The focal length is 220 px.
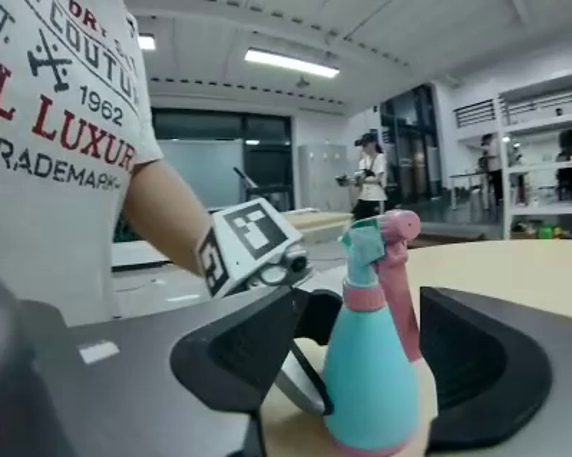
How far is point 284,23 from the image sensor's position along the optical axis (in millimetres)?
1718

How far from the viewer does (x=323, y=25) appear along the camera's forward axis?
1.75 m

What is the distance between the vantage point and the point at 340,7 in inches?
57.28

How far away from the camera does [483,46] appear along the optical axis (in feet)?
4.27

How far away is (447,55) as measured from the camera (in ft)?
5.78

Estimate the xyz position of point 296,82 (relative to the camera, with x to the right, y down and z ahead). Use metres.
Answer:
(0.047, -2.437, 3.172)

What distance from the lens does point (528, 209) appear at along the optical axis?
124.6cm

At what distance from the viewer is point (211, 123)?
12.255 ft

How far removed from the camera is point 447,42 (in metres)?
1.61

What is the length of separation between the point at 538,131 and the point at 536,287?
2.43 m

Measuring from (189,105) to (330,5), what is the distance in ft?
9.33

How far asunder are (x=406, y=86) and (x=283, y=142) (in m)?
2.58

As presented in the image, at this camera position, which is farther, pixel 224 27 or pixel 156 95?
pixel 156 95

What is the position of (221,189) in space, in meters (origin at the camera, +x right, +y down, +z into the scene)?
(-1.183, -0.667, 4.000)

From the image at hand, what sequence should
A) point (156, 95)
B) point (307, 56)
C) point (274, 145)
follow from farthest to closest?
1. point (274, 145)
2. point (156, 95)
3. point (307, 56)

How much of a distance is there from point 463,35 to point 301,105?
10.056ft

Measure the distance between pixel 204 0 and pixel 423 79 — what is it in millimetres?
3095

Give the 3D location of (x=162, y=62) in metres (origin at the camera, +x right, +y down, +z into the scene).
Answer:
(-1.850, -2.091, 2.395)

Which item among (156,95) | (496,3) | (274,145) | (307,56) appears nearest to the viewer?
(496,3)

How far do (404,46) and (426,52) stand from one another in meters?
0.38

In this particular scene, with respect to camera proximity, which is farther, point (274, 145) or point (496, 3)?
point (274, 145)

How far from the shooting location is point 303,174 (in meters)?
3.87
